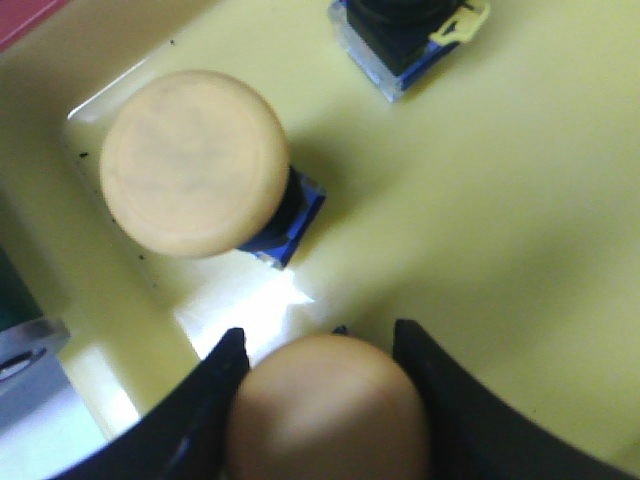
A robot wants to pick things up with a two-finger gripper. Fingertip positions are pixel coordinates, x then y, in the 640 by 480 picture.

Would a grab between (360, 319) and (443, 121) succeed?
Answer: No

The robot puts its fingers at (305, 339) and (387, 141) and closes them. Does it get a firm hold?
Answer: No

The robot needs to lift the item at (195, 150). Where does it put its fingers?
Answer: [[161, 290], [299, 89]]

